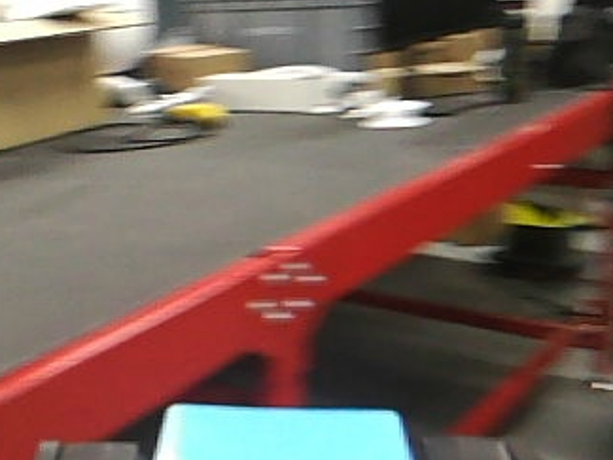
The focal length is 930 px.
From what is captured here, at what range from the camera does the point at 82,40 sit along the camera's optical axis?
1.95m

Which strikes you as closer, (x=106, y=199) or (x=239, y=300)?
(x=239, y=300)

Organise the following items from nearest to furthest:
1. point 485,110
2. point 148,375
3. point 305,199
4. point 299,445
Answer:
1. point 299,445
2. point 148,375
3. point 305,199
4. point 485,110

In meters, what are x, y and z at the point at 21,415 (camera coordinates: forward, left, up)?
(0.835, 0.256, -0.167)

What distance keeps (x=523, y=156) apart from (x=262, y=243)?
68.7 centimetres

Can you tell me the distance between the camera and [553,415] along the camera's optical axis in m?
2.16

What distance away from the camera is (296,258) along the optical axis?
3.781 feet

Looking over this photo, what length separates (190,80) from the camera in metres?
2.35

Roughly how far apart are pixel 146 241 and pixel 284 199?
240 millimetres

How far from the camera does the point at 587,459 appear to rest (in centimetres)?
199.7

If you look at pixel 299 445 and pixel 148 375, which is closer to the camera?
pixel 299 445

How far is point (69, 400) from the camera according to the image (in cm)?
87.6

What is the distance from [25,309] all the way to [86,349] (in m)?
0.15

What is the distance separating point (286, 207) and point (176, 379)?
0.42 m

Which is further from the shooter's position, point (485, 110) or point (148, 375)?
point (485, 110)

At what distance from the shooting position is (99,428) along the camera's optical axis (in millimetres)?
906

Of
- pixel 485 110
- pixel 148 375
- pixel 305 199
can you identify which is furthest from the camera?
pixel 485 110

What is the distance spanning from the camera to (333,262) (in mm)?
1223

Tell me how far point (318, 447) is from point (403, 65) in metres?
1.94

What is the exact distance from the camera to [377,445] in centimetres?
11.0

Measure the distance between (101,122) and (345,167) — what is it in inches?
28.03

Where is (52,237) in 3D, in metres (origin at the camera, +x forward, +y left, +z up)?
(1.279, 0.350, -0.010)

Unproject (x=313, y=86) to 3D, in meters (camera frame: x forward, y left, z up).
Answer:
(2.058, -0.014, 0.314)
